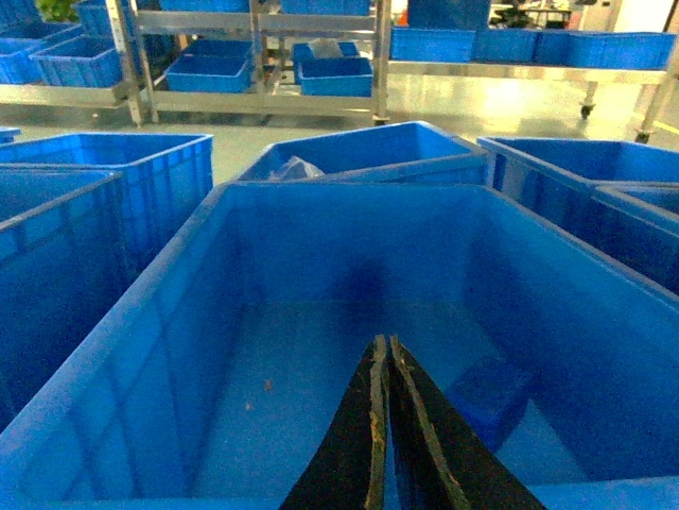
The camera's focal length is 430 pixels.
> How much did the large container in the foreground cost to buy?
I can't tell its price from a photo.
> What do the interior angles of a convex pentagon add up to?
They add up to 540 degrees.
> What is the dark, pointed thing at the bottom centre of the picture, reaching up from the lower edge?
Probably the gripper's fingers
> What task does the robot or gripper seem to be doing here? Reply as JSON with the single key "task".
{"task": "picking an item from a bin, or placing one in it"}
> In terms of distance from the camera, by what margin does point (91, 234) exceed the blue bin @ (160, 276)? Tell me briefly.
Close to 21.6 cm.
